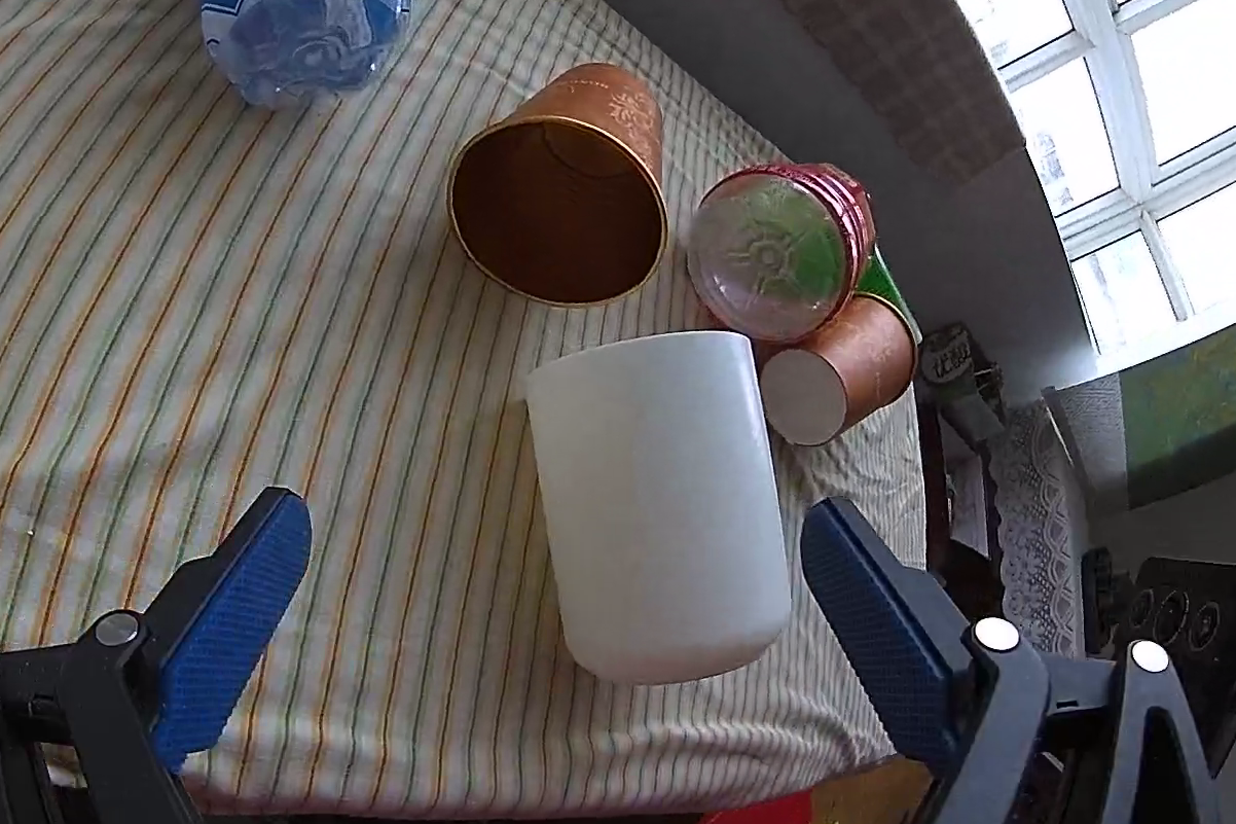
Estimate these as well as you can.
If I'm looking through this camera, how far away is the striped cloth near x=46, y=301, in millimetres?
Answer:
121 millimeters.
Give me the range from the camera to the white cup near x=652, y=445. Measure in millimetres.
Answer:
157 millimeters.
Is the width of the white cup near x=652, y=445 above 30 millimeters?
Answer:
Yes.
